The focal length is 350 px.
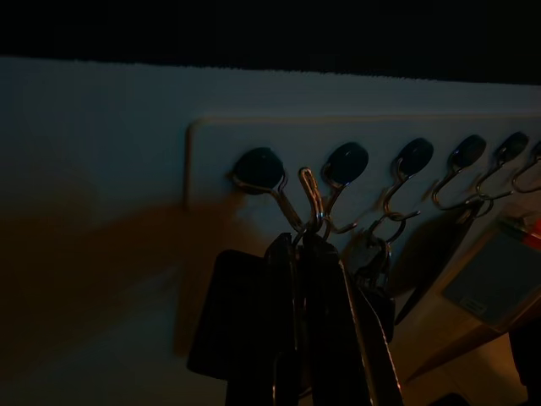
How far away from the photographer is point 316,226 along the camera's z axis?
113 mm

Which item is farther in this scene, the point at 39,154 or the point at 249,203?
the point at 249,203

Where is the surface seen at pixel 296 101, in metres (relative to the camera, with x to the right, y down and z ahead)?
(0.007, -0.035, 0.121)

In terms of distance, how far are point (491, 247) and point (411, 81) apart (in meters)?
0.288

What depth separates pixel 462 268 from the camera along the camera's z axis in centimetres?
38.3

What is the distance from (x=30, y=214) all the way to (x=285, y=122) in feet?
0.273

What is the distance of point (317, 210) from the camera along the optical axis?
0.387ft

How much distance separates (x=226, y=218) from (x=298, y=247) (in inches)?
1.64

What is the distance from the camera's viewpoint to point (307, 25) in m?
0.109

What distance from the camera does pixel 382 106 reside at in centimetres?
14.4

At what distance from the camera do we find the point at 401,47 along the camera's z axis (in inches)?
5.22

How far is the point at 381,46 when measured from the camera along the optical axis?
0.128 metres

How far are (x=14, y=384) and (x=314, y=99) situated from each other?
0.523 feet

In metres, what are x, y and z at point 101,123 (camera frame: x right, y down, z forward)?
(-0.047, -0.021, 0.093)

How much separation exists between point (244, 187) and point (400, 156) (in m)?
0.085

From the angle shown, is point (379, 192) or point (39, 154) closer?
point (39, 154)

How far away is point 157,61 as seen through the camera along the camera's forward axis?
9.2cm

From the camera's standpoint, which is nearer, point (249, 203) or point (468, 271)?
point (249, 203)

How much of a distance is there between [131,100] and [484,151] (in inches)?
8.23

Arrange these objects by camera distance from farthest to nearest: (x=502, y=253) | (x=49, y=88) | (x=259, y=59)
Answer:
1. (x=502, y=253)
2. (x=259, y=59)
3. (x=49, y=88)

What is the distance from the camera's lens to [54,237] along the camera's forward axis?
10.6cm

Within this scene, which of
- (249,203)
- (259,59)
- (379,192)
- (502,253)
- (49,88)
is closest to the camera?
(49,88)

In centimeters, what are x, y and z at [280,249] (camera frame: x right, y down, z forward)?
(0.1, 1.3, 9.8)
